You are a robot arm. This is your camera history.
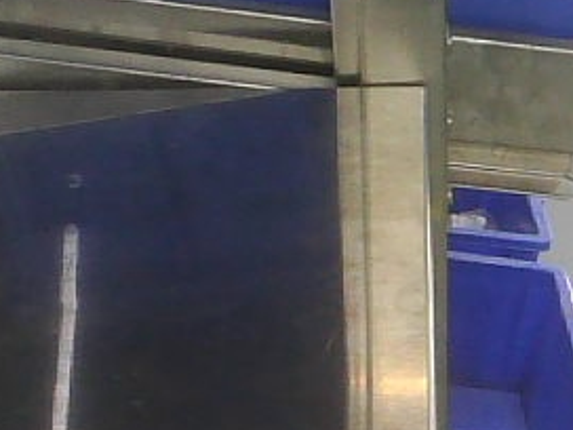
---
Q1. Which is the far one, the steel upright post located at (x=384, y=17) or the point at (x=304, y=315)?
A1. the steel upright post located at (x=384, y=17)

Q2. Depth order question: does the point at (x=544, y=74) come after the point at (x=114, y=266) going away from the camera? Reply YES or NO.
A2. YES

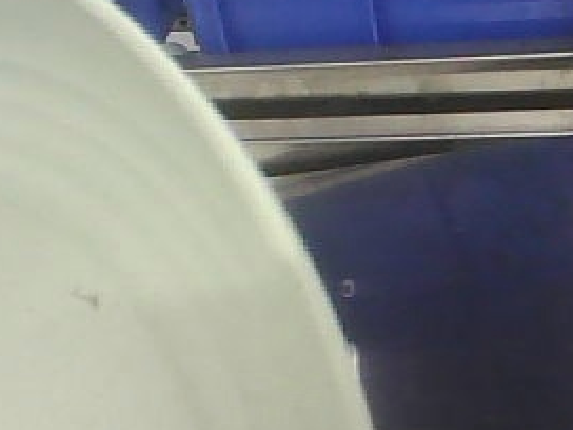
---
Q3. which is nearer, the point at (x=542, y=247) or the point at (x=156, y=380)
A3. the point at (x=156, y=380)

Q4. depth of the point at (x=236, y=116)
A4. 670 millimetres

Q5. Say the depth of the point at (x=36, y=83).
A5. 147 millimetres

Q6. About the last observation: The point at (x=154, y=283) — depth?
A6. 144 millimetres

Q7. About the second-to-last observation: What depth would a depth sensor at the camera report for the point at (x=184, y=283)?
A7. 415 millimetres

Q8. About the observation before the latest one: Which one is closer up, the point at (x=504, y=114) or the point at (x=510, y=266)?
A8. the point at (x=504, y=114)

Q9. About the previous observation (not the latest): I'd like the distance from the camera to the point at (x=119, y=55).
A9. 632 millimetres

